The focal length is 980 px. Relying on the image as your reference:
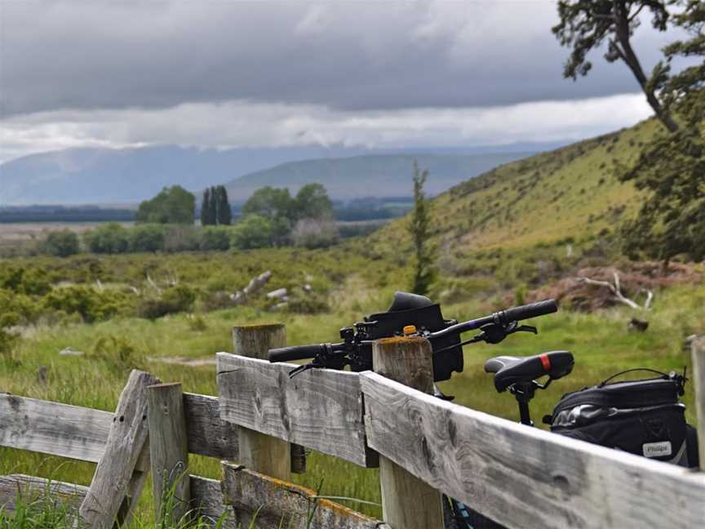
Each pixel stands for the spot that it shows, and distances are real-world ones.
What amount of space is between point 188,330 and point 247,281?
1856 cm

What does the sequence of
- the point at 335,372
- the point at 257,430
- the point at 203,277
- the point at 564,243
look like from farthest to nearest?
the point at 564,243 → the point at 203,277 → the point at 257,430 → the point at 335,372

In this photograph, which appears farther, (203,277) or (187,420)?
(203,277)

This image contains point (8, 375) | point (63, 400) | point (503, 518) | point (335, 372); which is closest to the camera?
point (503, 518)

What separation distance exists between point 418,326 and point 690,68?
1515 cm

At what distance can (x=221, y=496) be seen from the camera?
4.79 m

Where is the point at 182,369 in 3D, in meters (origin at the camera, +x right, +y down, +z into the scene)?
(-2.56, 1.58, 14.77)

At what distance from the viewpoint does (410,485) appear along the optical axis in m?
3.24

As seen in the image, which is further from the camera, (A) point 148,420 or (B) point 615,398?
(A) point 148,420

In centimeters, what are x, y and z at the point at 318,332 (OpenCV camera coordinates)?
(-80, 160, 2308)

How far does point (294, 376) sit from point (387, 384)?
99cm

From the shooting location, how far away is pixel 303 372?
3973 millimetres

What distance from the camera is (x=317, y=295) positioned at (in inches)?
1430

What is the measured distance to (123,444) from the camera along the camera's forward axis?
508cm

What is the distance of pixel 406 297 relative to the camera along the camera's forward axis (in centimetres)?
413

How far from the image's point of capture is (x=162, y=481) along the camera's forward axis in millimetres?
4926

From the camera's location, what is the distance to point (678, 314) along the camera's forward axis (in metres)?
20.0

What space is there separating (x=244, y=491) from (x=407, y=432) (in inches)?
70.1

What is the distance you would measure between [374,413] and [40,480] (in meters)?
2.93

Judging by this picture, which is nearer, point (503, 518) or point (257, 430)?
point (503, 518)

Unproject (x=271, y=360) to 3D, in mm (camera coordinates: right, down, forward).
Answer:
(-346, 409, 4180)

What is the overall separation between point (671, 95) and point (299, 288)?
21885 millimetres

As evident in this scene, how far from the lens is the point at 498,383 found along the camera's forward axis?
12.4 ft
